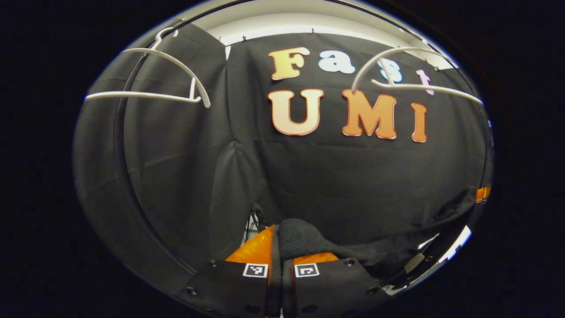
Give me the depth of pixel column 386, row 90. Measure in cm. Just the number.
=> 55.5
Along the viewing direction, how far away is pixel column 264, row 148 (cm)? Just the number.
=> 81.2
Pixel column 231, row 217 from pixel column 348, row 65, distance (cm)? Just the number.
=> 123.1
